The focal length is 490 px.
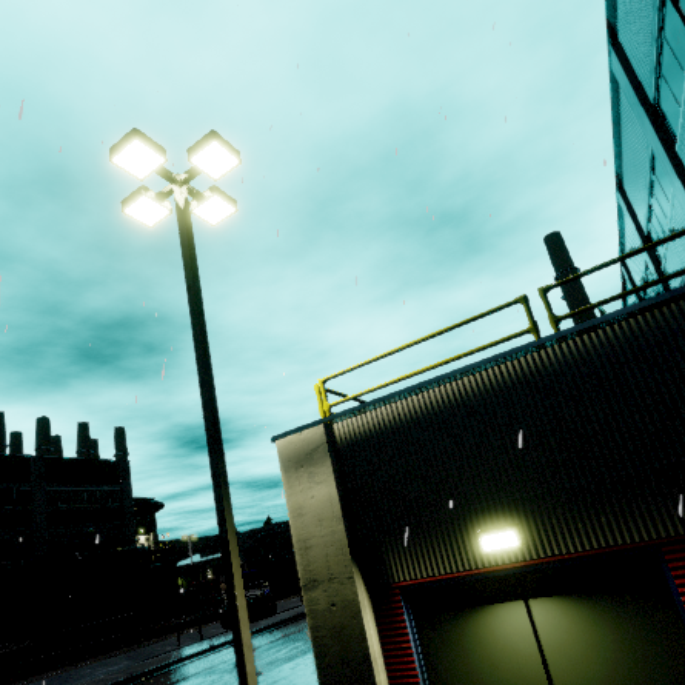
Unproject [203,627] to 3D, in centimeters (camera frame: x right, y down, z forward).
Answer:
(-998, 2053, 3282)

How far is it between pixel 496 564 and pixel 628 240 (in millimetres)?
23976

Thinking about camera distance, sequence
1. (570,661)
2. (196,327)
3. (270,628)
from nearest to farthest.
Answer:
(570,661)
(196,327)
(270,628)

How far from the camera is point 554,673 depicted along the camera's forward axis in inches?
210

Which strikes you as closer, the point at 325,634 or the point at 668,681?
the point at 668,681

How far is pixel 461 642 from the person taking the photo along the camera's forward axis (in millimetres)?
5885

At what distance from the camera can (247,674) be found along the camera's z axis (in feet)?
19.6

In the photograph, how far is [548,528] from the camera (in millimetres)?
5674

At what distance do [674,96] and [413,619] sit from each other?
1343cm

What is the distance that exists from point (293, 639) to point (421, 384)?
19.3 m

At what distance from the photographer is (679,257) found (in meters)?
17.0

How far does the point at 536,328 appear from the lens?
23.0 ft

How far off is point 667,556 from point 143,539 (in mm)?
66696

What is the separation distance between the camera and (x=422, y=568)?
20.5 feet

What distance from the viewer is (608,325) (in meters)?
5.95

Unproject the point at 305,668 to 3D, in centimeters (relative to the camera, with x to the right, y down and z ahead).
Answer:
(-119, 1048, 1458)

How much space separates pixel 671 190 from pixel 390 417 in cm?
1312

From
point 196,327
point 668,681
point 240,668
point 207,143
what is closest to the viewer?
point 668,681

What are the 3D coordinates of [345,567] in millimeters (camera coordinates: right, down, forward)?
(34, 3160, 6544)

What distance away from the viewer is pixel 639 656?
198 inches

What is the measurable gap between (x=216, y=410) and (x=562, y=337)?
498 cm

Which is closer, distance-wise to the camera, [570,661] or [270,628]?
[570,661]

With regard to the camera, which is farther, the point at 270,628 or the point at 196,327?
the point at 270,628
